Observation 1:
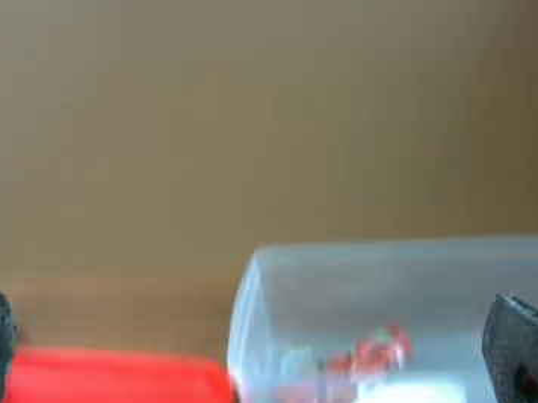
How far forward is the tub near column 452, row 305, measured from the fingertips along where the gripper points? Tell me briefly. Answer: I'd say 0.268 m.
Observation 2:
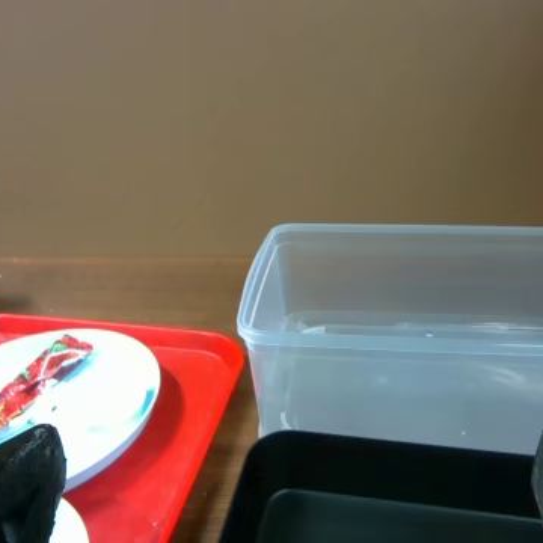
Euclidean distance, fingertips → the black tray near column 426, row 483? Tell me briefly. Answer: It measures 0.227 m.
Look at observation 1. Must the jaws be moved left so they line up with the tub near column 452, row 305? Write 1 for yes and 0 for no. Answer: 0
